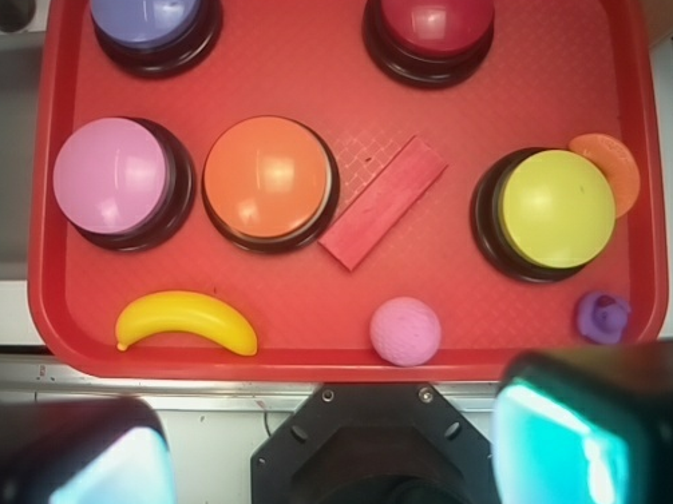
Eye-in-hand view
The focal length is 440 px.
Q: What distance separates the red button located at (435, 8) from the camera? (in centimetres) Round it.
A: ~26 centimetres
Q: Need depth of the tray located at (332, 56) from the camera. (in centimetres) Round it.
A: ~30 centimetres
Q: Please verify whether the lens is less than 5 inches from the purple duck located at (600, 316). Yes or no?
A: no
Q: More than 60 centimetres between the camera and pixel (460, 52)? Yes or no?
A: no
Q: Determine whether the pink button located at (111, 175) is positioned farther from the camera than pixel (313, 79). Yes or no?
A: no
